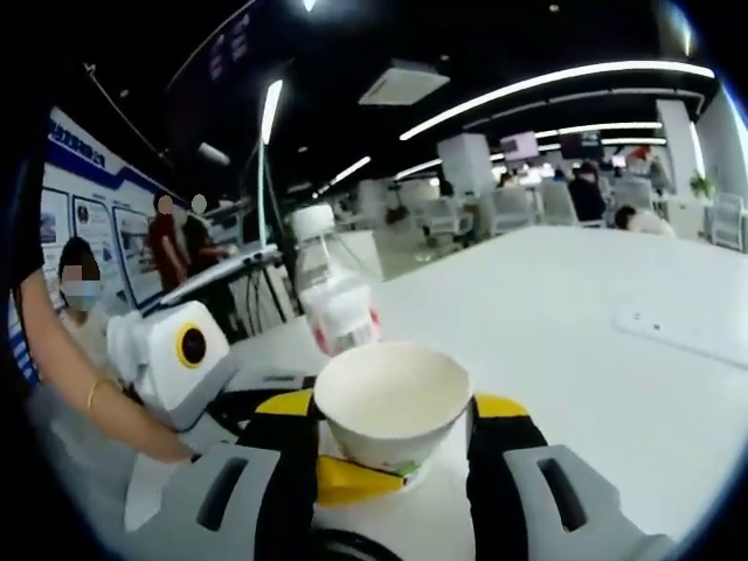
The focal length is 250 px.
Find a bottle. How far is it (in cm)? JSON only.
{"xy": [333, 291], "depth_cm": 17.5}
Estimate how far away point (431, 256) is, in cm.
397.8
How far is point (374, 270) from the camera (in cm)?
199.3
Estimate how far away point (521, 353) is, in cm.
22.0
